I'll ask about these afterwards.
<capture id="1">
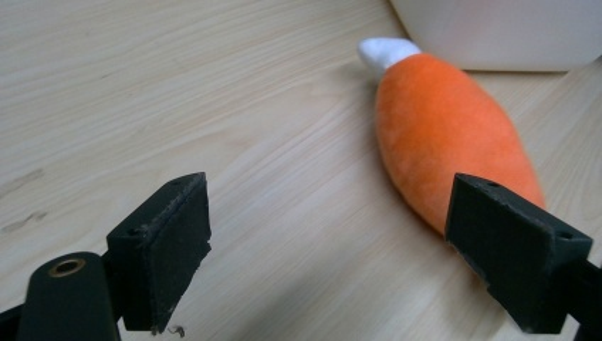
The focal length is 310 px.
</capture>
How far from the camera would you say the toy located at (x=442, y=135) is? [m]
0.154 m

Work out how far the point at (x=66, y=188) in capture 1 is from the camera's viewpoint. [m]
0.165 m

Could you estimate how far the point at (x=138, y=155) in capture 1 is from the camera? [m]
0.182 m

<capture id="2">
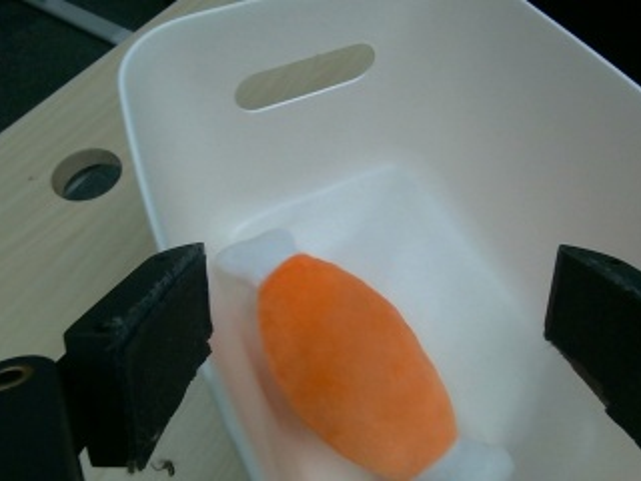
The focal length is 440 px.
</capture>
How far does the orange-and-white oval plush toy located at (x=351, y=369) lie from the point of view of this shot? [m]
0.217 m

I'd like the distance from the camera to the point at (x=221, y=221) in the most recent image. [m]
0.288 m

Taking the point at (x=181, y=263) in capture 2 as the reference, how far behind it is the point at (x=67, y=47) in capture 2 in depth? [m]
1.279 m

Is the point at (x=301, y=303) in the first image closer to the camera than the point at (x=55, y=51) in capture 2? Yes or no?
yes

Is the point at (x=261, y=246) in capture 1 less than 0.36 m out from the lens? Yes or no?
yes

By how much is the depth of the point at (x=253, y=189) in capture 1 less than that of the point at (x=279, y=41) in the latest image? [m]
0.036 m

